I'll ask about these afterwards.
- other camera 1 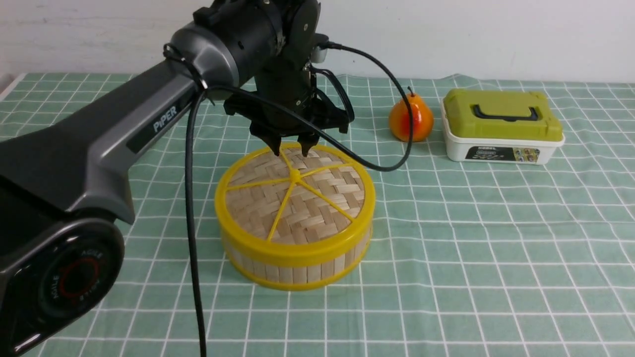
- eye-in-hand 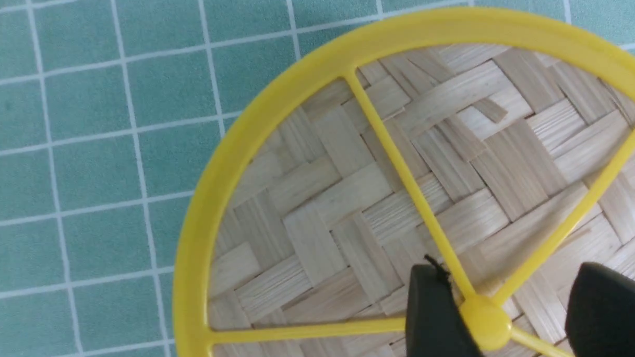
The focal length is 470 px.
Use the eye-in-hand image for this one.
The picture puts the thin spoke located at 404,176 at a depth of 180mm.
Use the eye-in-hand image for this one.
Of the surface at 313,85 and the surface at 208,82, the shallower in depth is the surface at 313,85.
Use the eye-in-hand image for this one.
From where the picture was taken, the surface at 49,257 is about 265mm away.
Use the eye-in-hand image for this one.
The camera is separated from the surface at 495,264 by 178mm.
